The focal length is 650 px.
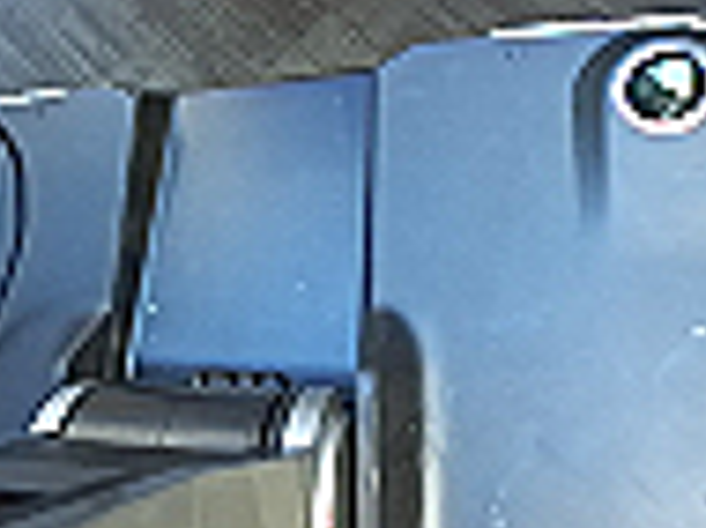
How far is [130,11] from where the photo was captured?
78.9 centimetres

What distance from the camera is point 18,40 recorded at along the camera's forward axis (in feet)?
2.690

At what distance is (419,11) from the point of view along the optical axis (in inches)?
27.95

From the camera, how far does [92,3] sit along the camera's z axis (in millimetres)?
801

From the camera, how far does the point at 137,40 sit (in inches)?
30.74

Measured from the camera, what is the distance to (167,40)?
0.772 meters

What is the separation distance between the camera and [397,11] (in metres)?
0.715

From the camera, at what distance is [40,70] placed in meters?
0.807
